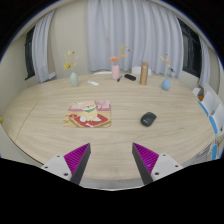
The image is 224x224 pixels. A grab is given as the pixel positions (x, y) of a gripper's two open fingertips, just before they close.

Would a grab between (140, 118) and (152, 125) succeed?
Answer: Yes

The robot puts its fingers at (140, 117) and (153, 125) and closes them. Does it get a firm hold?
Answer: Yes

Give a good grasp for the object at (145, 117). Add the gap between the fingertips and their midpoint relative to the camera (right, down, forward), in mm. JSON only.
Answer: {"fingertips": [[141, 115], [154, 123]], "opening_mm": 81, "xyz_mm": [183, 41, 420]}

